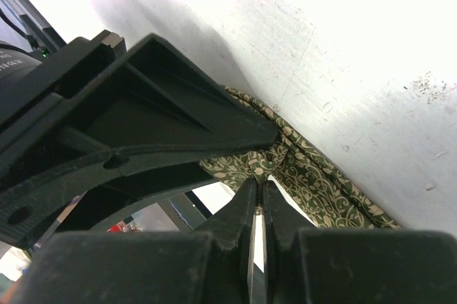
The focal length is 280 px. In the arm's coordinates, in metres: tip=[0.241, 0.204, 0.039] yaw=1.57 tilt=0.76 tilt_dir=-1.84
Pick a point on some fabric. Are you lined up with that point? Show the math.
Fabric: pixel (336, 205)
Going straight down, the gripper lands at: (284, 165)
Gap right in the image ≈ 0.036 m
Gap up in the image ≈ -0.007 m
Image right, in the arm's axes = (cos(yaw), sin(yaw)) = (cos(1.57), sin(1.57)) = (0.001, 1.000)
Image up, in the arm's axes = (-sin(yaw), cos(yaw)) = (-1.000, 0.001)
Move = gap right × image right + gap up × image up = 0.036 × (0.001, 1.000) + (-0.007) × (-1.000, 0.001) = (0.007, 0.036) m
Goal = tip + move = (0.241, 0.204) + (0.007, 0.036) = (0.248, 0.240) m
Length of the move = √(0.007² + 0.036²) = 0.037 m
Lined up (within 0.02 m)? 0.037 ≥ 0.02, so no
